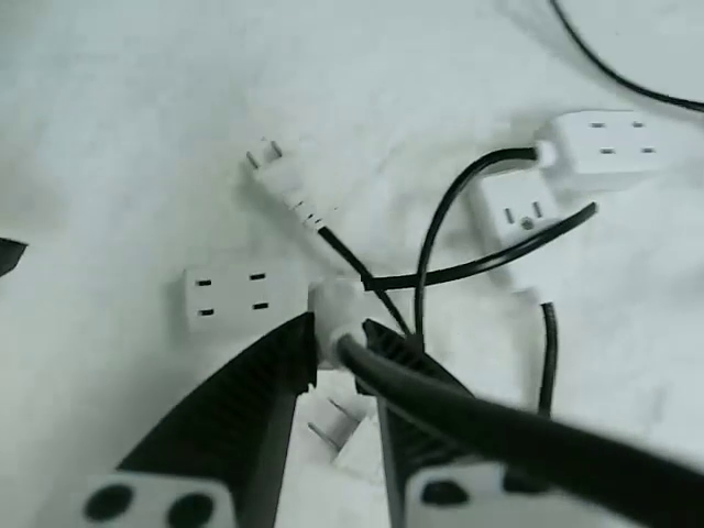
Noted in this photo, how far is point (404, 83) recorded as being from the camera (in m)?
0.242

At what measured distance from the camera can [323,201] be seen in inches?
8.97

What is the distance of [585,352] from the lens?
206 millimetres

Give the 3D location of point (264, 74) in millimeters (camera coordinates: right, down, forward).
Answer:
(-40, -90, 248)

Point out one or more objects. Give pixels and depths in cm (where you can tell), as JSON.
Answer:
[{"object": "small white outlet socket", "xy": [237, 298], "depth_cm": 21.7}, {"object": "white two-prong plug", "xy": [336, 303]}]

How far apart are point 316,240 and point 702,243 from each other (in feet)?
0.546

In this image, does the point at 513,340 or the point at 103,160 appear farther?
the point at 103,160

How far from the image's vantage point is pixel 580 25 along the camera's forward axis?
0.803 feet

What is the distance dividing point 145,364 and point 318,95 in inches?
5.76

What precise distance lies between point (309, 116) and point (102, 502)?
19.9 cm

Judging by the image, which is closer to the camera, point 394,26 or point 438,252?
point 438,252

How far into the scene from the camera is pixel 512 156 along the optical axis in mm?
222

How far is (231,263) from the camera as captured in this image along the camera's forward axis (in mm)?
222

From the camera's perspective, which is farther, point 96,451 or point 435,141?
point 435,141

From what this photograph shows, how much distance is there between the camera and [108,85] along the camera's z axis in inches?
9.95

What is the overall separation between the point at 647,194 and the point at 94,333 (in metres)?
0.248

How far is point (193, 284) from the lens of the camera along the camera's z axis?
21.8 centimetres

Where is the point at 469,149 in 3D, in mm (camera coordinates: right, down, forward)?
(57, -50, 231)
